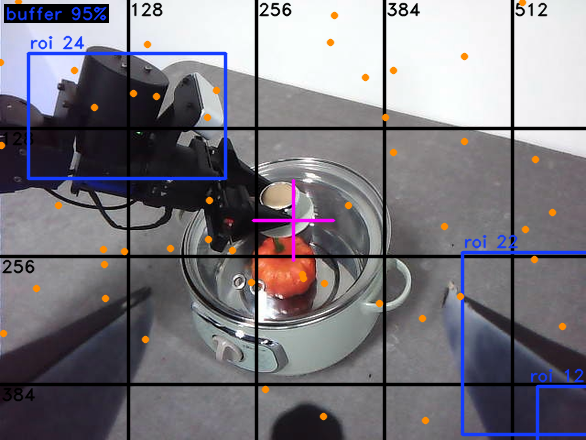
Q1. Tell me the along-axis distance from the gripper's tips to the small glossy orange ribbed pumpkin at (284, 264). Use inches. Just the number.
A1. 12.9

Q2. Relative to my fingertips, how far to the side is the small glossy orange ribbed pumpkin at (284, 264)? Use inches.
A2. left: 0.7

